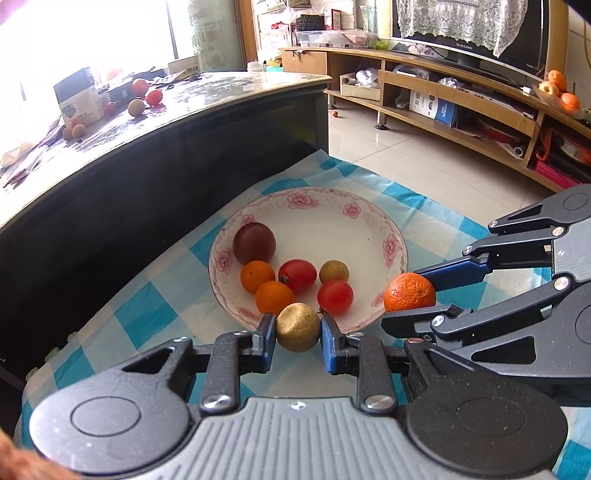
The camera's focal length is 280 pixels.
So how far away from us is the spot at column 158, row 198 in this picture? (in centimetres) It's roughly 26.6 cm from the lens.
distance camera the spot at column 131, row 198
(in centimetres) It's roughly 24.4 cm from the lens.
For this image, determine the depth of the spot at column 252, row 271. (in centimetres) Somewhere near 23.4 cm.
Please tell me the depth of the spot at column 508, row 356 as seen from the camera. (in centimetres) The depth is 7.4 cm.
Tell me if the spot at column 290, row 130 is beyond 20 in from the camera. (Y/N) N
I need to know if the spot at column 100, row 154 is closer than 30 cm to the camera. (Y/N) Y
